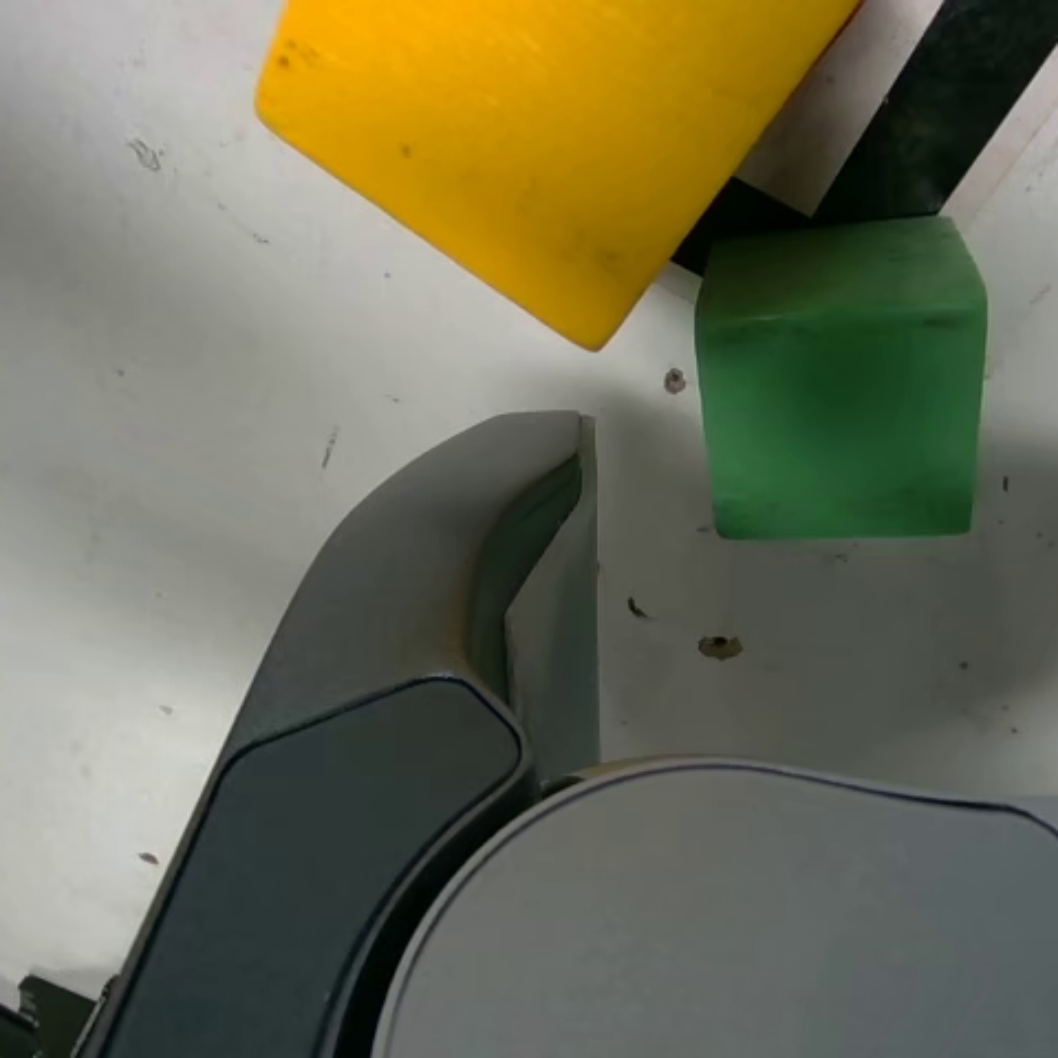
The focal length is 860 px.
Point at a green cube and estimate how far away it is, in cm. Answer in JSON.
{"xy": [843, 336], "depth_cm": 12.0}
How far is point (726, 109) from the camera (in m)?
0.070
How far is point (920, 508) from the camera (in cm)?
13.2
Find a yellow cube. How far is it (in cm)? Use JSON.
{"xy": [554, 142], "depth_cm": 7.5}
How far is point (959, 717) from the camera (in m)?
0.205
